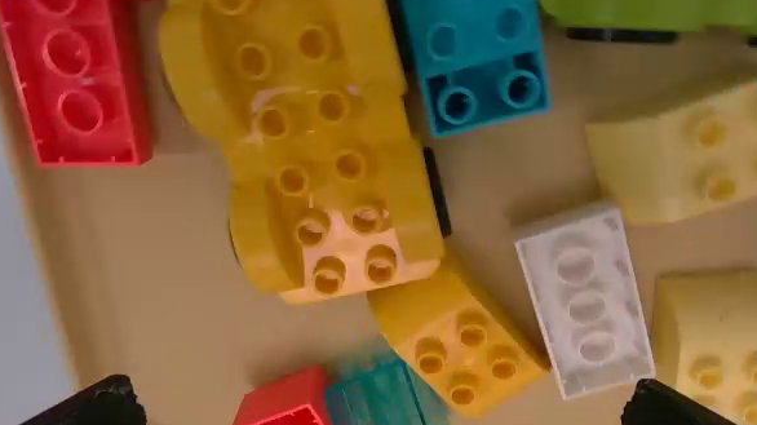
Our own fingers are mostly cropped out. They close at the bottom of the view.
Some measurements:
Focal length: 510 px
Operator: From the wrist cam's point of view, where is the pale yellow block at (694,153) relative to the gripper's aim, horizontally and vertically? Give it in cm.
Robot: 8 centimetres to the right and 3 centimetres up
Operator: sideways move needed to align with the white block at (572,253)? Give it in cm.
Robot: 6 centimetres to the right
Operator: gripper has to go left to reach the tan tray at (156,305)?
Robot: Yes
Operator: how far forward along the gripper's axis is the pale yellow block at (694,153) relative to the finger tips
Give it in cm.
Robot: 6 centimetres
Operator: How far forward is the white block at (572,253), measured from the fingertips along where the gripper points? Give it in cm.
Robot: 7 centimetres
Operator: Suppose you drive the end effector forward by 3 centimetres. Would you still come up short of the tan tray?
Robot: Yes
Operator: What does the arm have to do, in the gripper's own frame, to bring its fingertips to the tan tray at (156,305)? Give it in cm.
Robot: 8 centimetres to the left, 3 centimetres down and 8 centimetres forward
